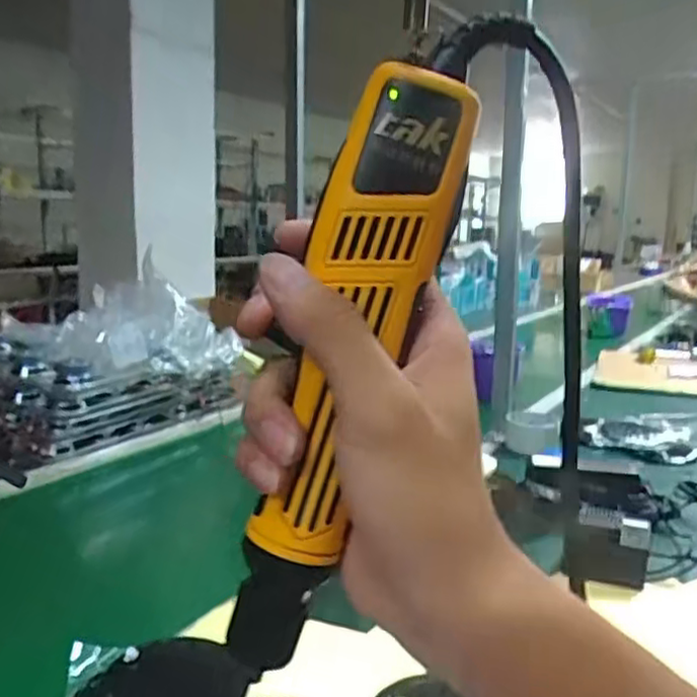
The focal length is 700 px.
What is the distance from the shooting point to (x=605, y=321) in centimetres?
236.8

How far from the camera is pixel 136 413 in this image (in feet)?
3.727

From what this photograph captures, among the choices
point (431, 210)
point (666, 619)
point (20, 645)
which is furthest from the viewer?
point (20, 645)

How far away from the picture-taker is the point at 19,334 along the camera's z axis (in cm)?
118.5

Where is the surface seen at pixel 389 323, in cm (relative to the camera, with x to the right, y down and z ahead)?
(1.3, -0.8, 23.0)

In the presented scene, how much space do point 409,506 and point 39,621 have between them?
3.233 ft

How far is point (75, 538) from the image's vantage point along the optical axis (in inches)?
41.82

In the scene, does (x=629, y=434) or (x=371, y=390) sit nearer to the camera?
(x=371, y=390)

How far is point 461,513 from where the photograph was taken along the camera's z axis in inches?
8.41

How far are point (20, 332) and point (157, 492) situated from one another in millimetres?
356

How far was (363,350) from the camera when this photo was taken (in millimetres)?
208

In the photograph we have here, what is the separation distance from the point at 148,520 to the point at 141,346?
0.310 m

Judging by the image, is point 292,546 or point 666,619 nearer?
point 292,546

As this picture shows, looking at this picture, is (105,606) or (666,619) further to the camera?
(105,606)

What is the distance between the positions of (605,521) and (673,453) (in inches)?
18.43

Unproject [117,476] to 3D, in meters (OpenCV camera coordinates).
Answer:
(-0.367, 0.203, 1.114)

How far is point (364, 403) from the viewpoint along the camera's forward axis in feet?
0.667

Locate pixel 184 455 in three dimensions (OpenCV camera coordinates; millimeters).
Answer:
(-287, 187, 1229)

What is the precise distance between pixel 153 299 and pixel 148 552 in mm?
504

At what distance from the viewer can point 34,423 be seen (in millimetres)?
990

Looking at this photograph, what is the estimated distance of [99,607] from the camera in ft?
3.689

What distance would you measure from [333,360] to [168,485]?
108.3cm

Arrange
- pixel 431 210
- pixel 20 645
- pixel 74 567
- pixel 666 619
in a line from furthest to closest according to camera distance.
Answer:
1. pixel 74 567
2. pixel 20 645
3. pixel 666 619
4. pixel 431 210
